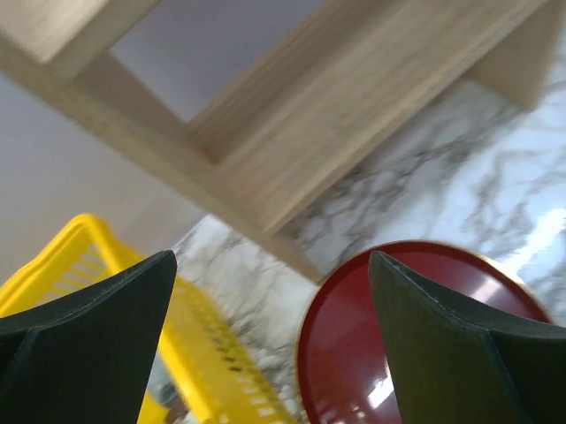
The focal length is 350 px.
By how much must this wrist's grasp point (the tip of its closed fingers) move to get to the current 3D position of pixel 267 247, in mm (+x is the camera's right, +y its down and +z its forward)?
(-11, 12, 193)

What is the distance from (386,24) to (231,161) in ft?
0.719

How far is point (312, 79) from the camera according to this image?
0.374 meters

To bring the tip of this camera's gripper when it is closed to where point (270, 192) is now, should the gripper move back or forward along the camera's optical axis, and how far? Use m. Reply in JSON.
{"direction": "forward", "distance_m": 0.190}

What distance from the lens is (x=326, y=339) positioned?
0.471 meters

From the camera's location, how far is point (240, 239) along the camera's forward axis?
59.3 cm

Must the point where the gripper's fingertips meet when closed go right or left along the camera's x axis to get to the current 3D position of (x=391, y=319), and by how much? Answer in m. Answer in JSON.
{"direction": "right", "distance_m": 0.044}

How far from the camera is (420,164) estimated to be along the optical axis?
1.701ft

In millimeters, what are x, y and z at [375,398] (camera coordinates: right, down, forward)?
(111, 224, 422)

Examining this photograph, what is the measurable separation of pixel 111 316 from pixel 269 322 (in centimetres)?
44.0

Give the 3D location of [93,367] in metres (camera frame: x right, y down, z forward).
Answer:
(-0.049, 0.039, 0.088)

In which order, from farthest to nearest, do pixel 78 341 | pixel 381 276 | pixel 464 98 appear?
pixel 464 98 → pixel 381 276 → pixel 78 341

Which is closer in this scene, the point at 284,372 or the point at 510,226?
the point at 510,226

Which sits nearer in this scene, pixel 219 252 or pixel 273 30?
pixel 273 30

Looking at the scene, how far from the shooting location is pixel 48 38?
15.1cm

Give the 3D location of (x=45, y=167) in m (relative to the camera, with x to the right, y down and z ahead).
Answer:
(-0.294, -0.060, 0.421)

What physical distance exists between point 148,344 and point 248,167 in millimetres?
259

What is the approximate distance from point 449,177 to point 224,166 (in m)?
0.324

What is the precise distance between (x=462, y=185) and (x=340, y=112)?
0.246m

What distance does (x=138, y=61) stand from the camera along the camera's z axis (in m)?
0.410

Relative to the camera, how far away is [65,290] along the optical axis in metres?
0.425

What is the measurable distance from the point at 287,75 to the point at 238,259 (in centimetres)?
30.9

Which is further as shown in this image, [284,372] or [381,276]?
[284,372]

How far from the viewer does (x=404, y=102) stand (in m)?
0.317

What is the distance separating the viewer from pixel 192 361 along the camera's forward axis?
0.984ft

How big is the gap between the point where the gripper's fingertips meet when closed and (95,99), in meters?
0.117

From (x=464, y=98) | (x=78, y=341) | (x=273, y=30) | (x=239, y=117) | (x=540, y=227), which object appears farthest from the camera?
(x=464, y=98)
